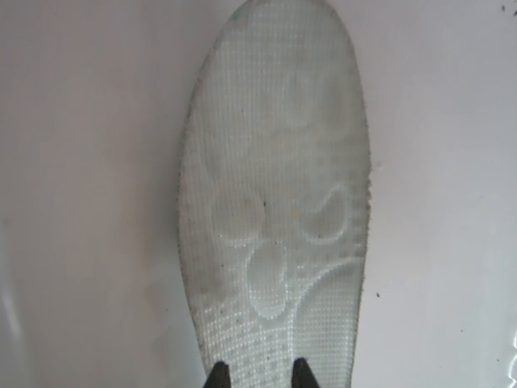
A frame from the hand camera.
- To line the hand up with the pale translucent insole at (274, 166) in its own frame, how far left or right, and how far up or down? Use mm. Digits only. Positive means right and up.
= [5, 51]
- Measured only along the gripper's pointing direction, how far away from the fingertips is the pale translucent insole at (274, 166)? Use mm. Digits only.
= 48
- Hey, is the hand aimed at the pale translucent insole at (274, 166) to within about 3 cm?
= no
